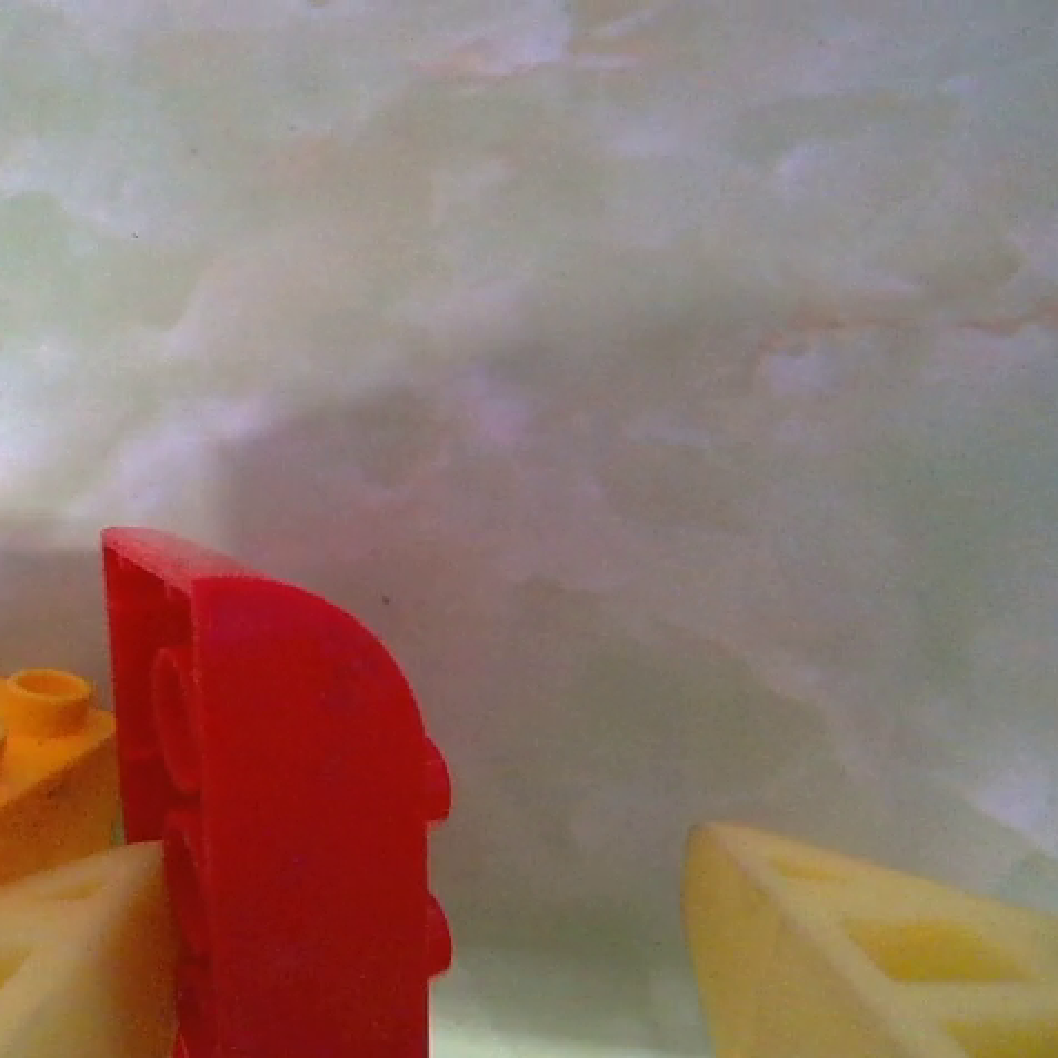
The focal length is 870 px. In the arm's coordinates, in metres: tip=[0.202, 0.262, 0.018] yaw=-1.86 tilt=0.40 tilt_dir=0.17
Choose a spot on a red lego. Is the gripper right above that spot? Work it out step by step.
Red lego: at (283, 765)
Spot straight below the gripper: (436, 873)
Gap right in the image ≈ -0.005 m
Gap up in the image ≈ 0.023 m
Image right, in the arm's axes = (cos(yaw), sin(yaw)) = (cos(-1.86), sin(-1.86)) = (-0.285, -0.958)
Image up, in the arm's axes = (-sin(yaw), cos(yaw)) = (0.958, -0.285)
Move = gap right × image right + gap up × image up = -0.005 × (-0.285, -0.958) + 0.023 × (0.958, -0.285) = (0.023, -0.002) m
New position = tip + move = (0.202, 0.262) + (0.023, -0.002) = (0.225, 0.260) m
Length of the move = √(0.023² + (-0.002)²) = 0.023 m
Lined up (within 0.02 m)? 0.023 ≥ 0.02, so no
